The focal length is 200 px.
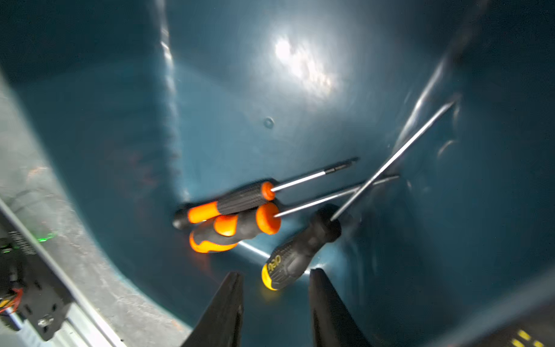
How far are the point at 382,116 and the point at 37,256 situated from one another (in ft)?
1.30

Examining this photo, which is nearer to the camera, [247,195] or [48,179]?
[247,195]

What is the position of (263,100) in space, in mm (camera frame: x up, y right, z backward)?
(35, -7, -104)

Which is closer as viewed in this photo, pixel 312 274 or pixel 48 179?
pixel 312 274

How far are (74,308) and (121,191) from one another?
245 millimetres

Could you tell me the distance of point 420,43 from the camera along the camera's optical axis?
7.6cm

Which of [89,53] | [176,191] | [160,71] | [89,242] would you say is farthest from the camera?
[89,242]

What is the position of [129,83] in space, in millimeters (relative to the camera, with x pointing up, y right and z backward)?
(42, -73, -99)

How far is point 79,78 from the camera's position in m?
0.08

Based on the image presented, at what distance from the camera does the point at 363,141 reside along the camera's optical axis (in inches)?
3.87

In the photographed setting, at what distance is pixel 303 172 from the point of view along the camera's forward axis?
116 mm

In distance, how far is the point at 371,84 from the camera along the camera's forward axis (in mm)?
87

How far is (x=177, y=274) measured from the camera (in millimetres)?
144

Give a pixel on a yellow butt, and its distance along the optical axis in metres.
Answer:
(266,278), 0.144 metres

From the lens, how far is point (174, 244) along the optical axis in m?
0.15

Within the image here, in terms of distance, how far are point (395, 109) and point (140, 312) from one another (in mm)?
284

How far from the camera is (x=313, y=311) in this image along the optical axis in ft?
0.28

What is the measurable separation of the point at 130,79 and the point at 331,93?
9.8 cm
